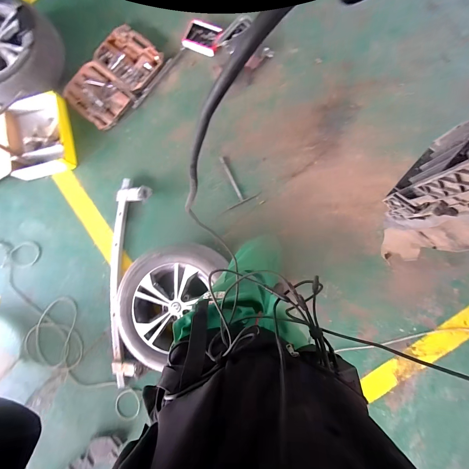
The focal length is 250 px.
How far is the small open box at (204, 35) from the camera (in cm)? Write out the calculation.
Edges: (182, 38), (217, 50)
Physical size ≈ 21.3 cm
Size in the image = √((217 − 182)² + (50 − 38)²) = 37 px
Distance = focal length × physical size ÷ size in the image = 250 × 21.3 ÷ 37 = 143.9 cm
